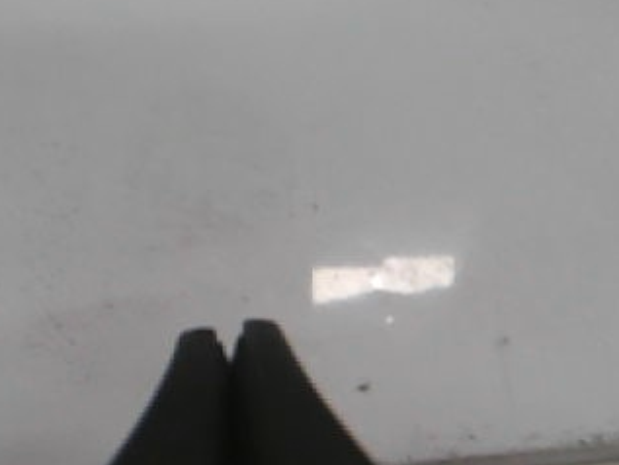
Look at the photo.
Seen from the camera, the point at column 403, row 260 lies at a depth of 16 centimetres.
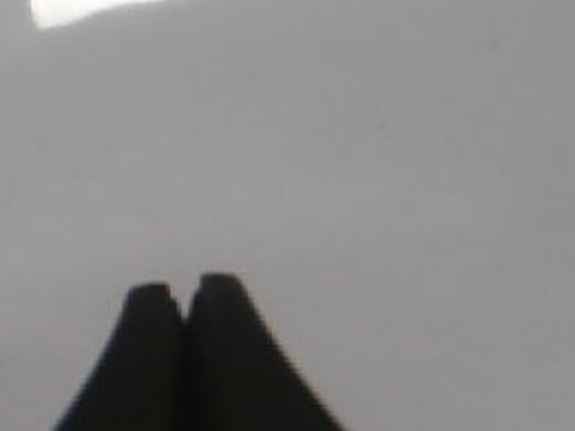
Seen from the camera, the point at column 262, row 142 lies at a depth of 21 centimetres.
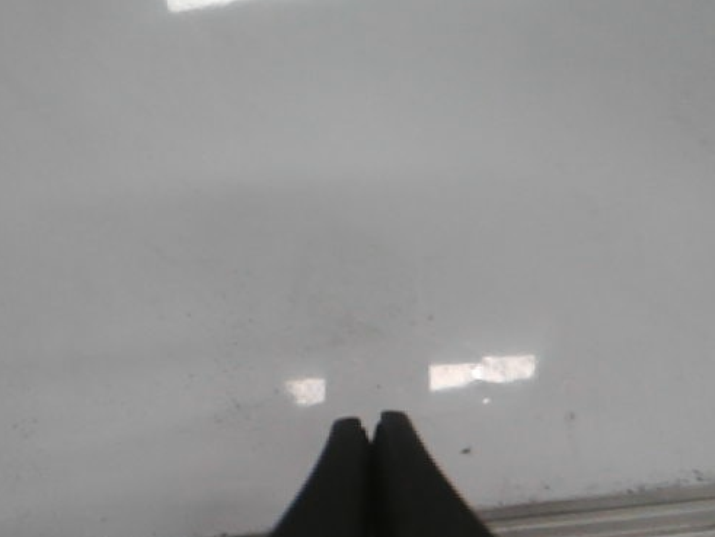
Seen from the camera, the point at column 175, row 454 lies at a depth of 17 centimetres.
